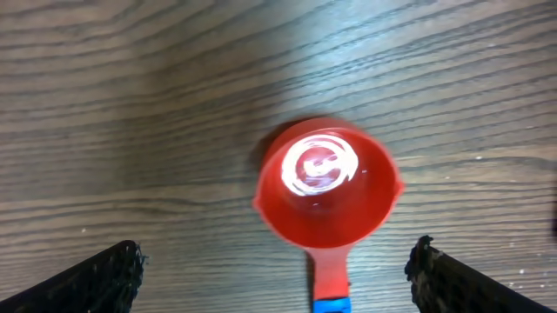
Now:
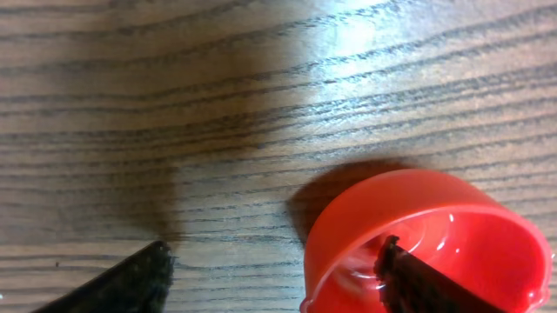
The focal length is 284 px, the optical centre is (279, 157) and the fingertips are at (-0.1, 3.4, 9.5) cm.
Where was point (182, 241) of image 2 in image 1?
[190, 185]
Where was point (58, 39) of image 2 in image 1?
[108, 66]
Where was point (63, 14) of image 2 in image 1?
[110, 52]
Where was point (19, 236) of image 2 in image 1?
[93, 188]
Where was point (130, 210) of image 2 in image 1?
[155, 166]
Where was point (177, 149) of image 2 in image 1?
[179, 124]
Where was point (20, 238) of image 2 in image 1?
[94, 190]
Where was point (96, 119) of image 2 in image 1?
[130, 110]
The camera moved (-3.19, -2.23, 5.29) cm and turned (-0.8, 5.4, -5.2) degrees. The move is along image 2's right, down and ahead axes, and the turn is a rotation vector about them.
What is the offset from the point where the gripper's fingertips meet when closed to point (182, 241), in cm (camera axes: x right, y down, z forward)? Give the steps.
In image 1: (190, 185)
Lens distortion: small
Without the rotation = (190, 185) rotated by (0.8, -5.4, 5.2) degrees = (158, 172)
Parallax in y = 172 - 241 = -69 px
Pixels from centre = 172 - 157 = 15 px
Depth = (focal length * move down - pixels from centre * move ahead) / parallax = (284 * (-2.23) - 15 * 5.29) / (-69) = (-633.32 - 79.35) / (-69) = -712.67 / (-69) = 10.3 cm
Right of the camera = (x - centre x) * depth / focal length = (182 - 279) * 10.3 / 284 = -3.5 cm
Down from the camera = (y - centre y) * depth / focal length = (241 - 157) * 10.3 / 284 = 3.0 cm
Offset = (right, down, depth) - fingertips = (-3.5, 3.0, 10.3) - (-0.1, 3.4, 9.5) = (-3.4, -0.4, 0.8) cm
Is that point where the fingertips would close? maybe
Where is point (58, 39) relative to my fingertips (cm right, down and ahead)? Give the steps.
In image 1: (108, 66)
Lens distortion: small
Without the rotation = (108, 66) rotated by (0.8, -5.4, 5.2) degrees = (78, 38)
Parallax in x = 78 - 58 = 20 px
Pixels from centre = 78 - 279 = -201 px
Depth = (focal length * move right - pixels from centre * move ahead) / parallax = (284 * (-3.19) - (-201) * 5.29) / 20 = (-905.96 - (-1063.29)) / 20 = 157.33 / 20 = 7.9 cm
Right of the camera = (x - centre x) * depth / focal length = (58 - 279) * 7.9 / 284 = -6.1 cm
Down from the camera = (y - centre y) * depth / focal length = (39 - 157) * 7.9 / 284 = -3.3 cm
Offset = (right, down, depth) - fingertips = (-6.1, -3.3, 7.9) - (-0.1, 3.4, 9.5) = (-6.0, -6.7, -1.6) cm
Is that point where the fingertips would close? no
